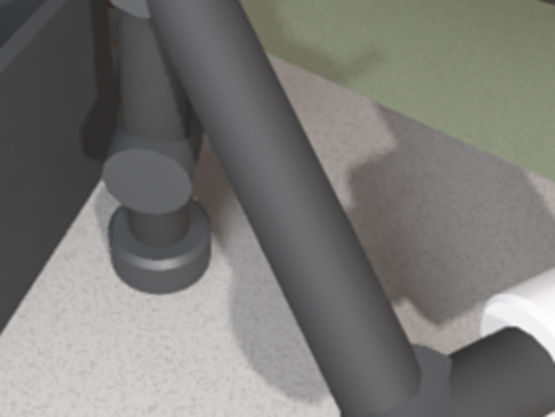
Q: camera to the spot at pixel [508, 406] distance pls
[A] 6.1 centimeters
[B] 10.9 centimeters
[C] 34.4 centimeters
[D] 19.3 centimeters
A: C
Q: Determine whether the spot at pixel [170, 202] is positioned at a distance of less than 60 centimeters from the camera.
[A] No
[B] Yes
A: B
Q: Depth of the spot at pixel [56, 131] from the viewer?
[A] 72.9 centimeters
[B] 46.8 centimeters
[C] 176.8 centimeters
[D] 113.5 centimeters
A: B
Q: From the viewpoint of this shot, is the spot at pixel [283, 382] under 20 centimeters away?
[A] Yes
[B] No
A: B
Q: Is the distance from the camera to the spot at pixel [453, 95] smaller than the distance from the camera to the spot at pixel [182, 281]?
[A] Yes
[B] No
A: B
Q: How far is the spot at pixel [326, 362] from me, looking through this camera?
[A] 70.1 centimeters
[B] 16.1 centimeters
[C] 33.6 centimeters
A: C
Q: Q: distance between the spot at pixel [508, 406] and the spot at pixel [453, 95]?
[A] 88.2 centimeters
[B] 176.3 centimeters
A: B
